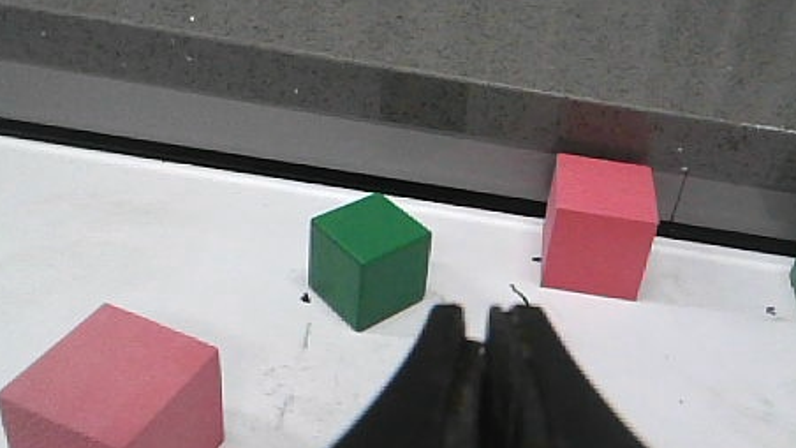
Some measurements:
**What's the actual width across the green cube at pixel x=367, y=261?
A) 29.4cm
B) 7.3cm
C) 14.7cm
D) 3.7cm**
B)

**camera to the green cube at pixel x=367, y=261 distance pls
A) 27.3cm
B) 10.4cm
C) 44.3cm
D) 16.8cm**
C)

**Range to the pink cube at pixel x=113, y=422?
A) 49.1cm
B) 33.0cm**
B)

